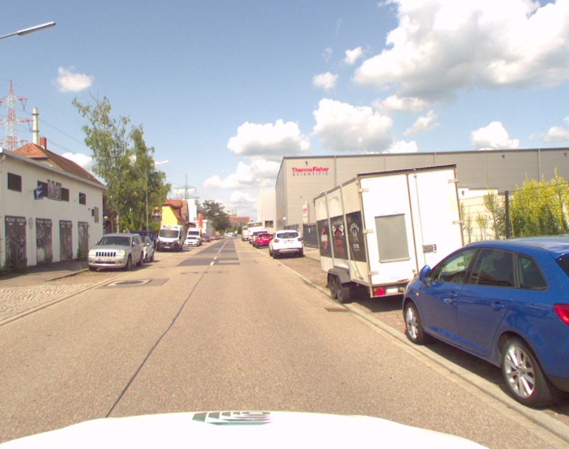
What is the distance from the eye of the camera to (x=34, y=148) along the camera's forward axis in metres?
38.4

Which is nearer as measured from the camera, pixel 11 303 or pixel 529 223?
pixel 11 303

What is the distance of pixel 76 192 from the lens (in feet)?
83.5

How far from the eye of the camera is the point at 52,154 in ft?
144

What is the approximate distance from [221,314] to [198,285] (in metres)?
5.38

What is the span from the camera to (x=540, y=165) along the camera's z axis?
60883 millimetres

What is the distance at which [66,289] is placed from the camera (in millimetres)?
13876

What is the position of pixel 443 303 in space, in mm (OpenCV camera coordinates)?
(1821, 921, 5911)

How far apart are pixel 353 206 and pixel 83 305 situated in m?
6.60

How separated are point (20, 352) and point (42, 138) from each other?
4073 centimetres

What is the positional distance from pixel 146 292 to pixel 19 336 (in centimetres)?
560

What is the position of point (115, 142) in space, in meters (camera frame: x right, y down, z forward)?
(-14.26, -6.72, 38.31)

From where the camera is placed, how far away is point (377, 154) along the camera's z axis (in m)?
59.7

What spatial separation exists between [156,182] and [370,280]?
43715 mm

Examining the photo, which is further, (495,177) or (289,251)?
(495,177)

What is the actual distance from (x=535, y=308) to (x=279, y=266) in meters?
19.8

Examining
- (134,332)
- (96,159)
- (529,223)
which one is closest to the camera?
(134,332)

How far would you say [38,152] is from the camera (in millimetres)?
38071

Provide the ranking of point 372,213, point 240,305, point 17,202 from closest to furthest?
1. point 372,213
2. point 240,305
3. point 17,202

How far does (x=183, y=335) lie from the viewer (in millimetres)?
7171

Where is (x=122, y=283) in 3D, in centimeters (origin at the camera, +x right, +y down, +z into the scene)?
(-565, 200, 1580)

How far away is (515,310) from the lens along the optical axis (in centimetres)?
453

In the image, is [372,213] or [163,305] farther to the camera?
[163,305]
